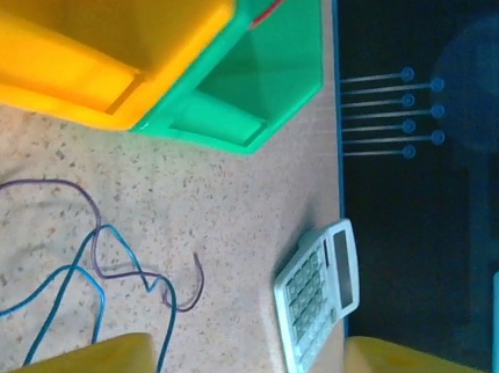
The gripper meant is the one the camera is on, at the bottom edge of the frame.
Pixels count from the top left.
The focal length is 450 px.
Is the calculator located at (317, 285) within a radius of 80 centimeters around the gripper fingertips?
yes
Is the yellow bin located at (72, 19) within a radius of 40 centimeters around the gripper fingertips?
yes
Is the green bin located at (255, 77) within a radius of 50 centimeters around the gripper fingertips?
yes
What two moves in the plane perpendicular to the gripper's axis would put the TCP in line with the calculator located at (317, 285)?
7.0 centimeters right, 21.5 centimeters down
